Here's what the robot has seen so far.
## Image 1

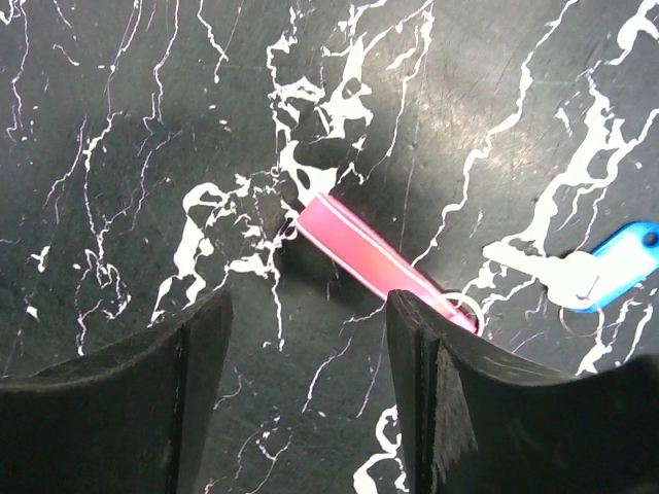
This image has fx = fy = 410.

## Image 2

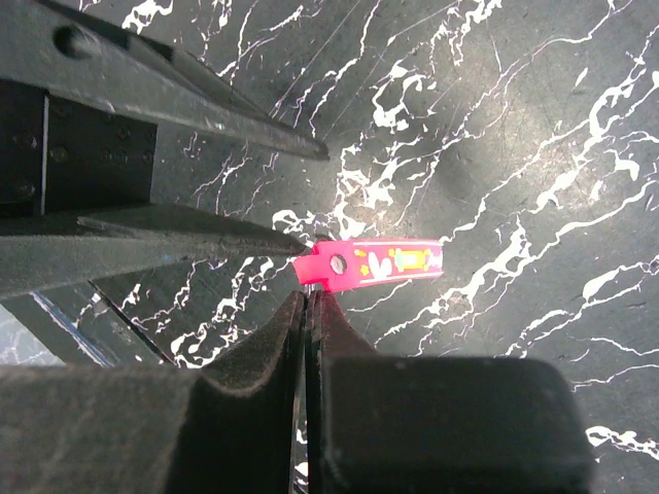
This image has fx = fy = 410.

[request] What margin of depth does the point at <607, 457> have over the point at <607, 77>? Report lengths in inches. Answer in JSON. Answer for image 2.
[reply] {"estimate_in": 2.9}
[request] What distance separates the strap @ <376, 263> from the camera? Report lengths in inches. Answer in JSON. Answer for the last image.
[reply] {"estimate_in": 6.4}
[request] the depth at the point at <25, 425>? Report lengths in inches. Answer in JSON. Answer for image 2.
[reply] {"estimate_in": 1.2}
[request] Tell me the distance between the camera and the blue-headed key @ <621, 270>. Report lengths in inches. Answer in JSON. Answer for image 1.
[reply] {"estimate_in": 6.7}
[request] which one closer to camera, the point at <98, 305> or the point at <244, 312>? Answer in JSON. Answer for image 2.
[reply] {"estimate": "point at <244, 312>"}
